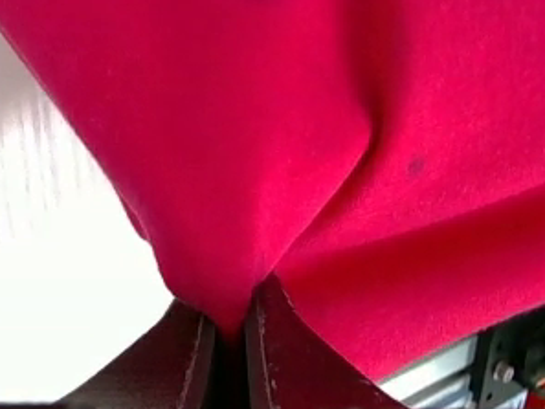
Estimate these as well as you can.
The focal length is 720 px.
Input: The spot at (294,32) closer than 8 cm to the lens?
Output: no
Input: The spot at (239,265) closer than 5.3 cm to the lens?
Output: no
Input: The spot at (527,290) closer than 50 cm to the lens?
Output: yes
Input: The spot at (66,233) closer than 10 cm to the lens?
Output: no
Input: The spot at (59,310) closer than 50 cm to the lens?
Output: yes
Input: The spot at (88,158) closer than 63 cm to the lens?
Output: yes
